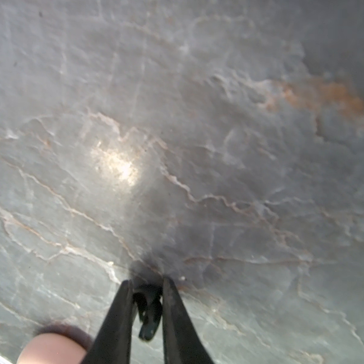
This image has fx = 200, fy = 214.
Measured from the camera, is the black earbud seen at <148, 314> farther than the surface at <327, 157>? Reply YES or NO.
YES
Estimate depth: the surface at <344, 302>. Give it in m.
0.093
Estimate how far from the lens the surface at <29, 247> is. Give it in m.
0.095
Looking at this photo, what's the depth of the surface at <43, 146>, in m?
0.073
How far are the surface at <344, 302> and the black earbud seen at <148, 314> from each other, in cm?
7.8
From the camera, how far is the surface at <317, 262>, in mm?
86
